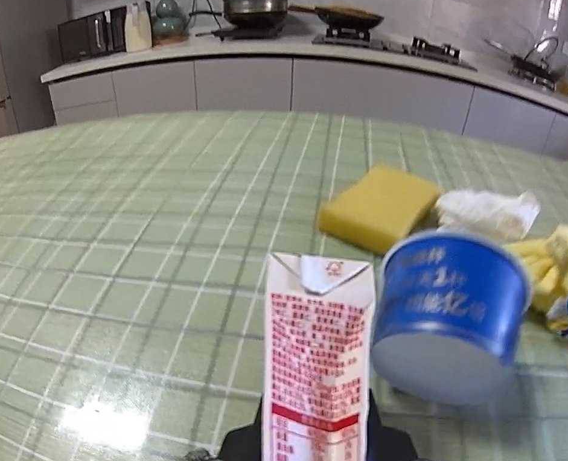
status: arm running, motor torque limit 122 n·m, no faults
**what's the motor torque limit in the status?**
122 n·m

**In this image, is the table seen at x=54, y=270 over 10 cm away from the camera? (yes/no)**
yes

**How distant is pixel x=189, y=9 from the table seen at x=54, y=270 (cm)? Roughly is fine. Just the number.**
205

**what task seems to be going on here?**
it looks like items on the table are being picked up and moved, maybe to tidy up.

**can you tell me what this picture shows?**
a white and red carton is up close over a green checked table with a blue tub, a yellow sponge-like block and some crumpled items, with a kitchen counter and pans behind.

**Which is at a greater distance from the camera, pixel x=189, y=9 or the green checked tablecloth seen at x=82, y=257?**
pixel x=189, y=9

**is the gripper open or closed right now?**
it looks closed around a white and red carton.

